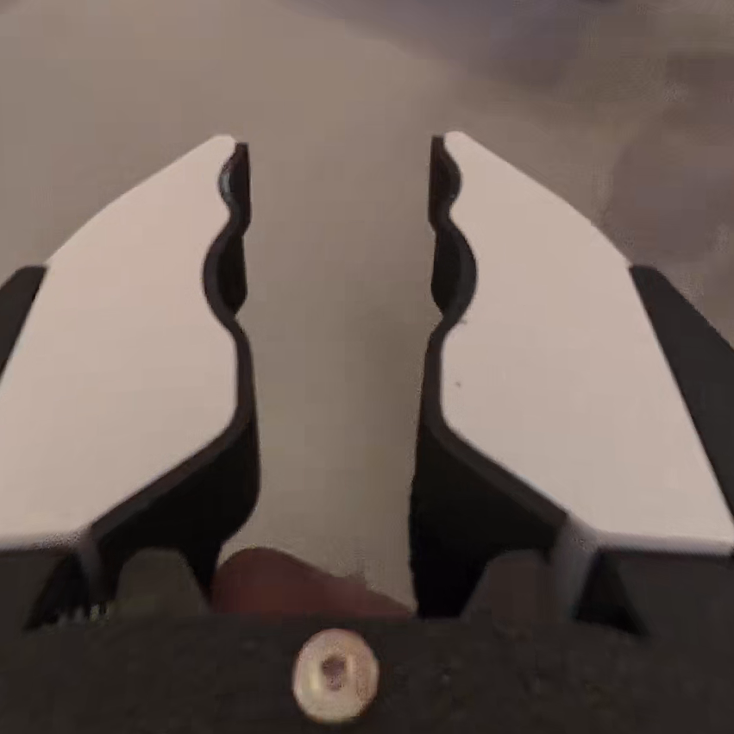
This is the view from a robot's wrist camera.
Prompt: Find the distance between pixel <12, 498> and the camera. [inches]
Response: Depth: 3 in.

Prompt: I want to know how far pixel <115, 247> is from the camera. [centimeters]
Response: 9 cm from the camera.

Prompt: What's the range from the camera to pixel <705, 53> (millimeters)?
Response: Its depth is about 312 mm.

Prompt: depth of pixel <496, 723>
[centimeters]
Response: About 5 cm from the camera.

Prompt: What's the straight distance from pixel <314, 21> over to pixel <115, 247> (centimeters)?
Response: My estimate is 30 cm.

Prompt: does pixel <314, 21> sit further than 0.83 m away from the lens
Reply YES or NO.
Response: NO

